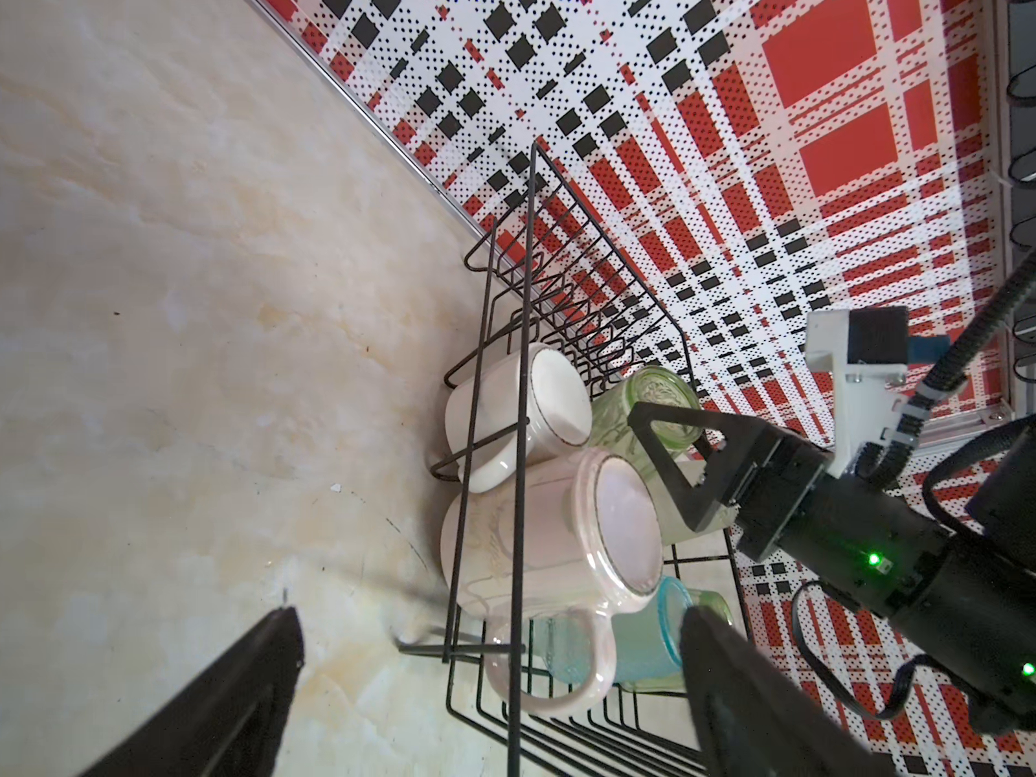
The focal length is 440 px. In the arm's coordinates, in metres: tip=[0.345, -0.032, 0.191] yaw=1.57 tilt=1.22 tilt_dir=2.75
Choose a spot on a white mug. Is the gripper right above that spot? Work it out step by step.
White mug: at (591, 522)
Where the gripper would land: (194, 669)
Error right in the image ~ 0.122 m
Error up in the image ~ 0.060 m
Image right, in the arm's axes = (cos(yaw), sin(yaw)) = (cos(1.57), sin(1.57)) = (0.001, 1.000)
Image up, in the arm's axes = (-sin(yaw), cos(yaw)) = (-1.000, 0.001)
Move = error right * image right + error up * image up = 0.122 * (0.001, 1.000) + 0.060 * (-1.000, 0.001) = (-0.060, 0.122) m
Target = tip + move = (0.345, -0.032) + (-0.060, 0.122) = (0.285, 0.090) m
Distance to move = sqrt((-0.060)**2 + 0.122**2) = 0.136 m
Lined up (within 0.02 m)? 0.136 >= 0.02, so no
